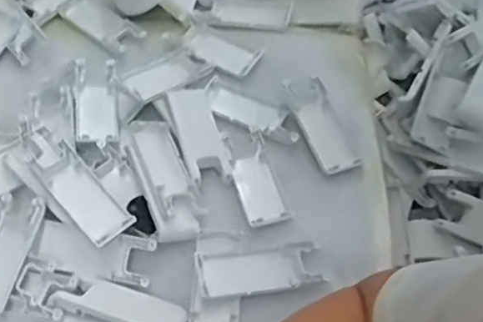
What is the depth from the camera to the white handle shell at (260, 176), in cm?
54.7
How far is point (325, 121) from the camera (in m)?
0.551
